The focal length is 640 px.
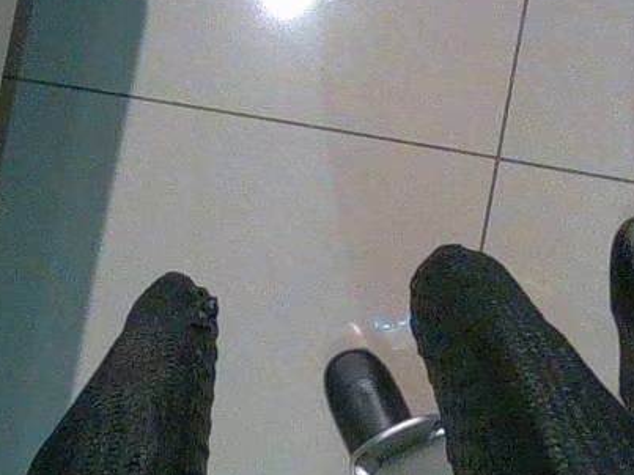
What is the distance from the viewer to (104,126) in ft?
2.12

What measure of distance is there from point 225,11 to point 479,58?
10.30 inches

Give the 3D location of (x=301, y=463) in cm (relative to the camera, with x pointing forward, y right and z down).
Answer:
(61.8, -1.6, 22.0)

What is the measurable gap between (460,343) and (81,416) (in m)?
0.05

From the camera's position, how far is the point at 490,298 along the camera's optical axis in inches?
3.30

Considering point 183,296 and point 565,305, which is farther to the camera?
point 565,305

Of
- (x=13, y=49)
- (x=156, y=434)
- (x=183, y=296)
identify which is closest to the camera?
(x=156, y=434)

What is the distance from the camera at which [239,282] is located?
63.7 centimetres

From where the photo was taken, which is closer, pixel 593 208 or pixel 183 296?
pixel 183 296

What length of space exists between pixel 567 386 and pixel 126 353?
50 mm

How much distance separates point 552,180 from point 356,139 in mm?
202

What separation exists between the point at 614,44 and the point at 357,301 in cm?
36.6

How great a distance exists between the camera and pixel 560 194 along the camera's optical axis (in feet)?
2.18

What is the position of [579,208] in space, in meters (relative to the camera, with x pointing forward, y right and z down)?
(0.666, 0.263, -0.029)

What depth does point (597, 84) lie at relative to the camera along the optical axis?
67.0 cm

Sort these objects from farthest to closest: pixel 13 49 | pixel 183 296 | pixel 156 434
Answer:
pixel 13 49 > pixel 183 296 > pixel 156 434

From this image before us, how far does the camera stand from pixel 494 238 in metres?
0.66

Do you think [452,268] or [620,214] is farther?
[620,214]

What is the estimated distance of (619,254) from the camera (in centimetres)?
65.6

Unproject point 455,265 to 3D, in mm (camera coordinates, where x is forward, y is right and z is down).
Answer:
(94, 20, 4)

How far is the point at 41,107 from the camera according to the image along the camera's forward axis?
645 millimetres

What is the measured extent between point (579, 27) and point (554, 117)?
9.5 centimetres

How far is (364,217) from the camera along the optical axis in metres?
0.65
